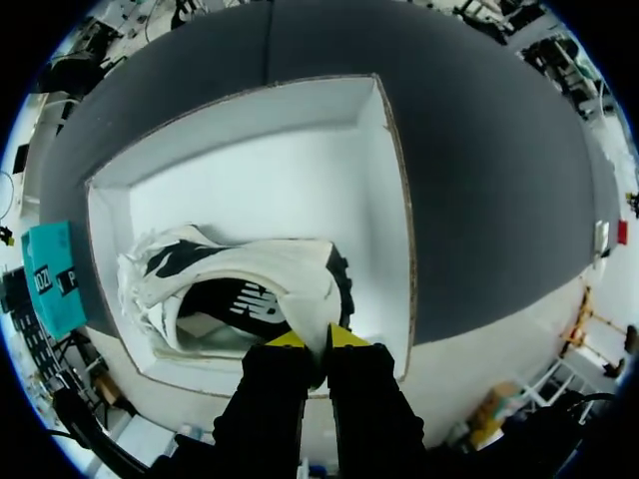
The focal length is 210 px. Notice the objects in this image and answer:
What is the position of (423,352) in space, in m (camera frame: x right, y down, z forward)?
(0.174, 0.181, 0.290)

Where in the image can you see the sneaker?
(240, 289)

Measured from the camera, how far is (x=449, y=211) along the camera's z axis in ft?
0.819

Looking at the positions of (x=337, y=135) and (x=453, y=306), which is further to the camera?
(x=453, y=306)

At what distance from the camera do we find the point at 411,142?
237mm

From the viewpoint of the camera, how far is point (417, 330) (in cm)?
27.6

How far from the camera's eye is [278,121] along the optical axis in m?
0.202

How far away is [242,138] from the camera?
0.227 meters

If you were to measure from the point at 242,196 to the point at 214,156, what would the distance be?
72 millimetres

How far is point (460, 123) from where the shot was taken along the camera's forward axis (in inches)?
9.06

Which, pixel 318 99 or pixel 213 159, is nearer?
pixel 318 99

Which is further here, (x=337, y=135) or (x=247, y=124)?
(x=337, y=135)

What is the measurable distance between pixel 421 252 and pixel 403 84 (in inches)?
9.73

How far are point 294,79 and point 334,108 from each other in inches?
4.14

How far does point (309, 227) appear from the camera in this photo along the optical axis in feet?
0.816

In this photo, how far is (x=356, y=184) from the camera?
24.1cm

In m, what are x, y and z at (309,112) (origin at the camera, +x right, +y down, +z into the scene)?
(-0.012, -0.139, 0.190)

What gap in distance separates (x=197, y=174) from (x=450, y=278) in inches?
15.19

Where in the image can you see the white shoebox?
(384, 199)
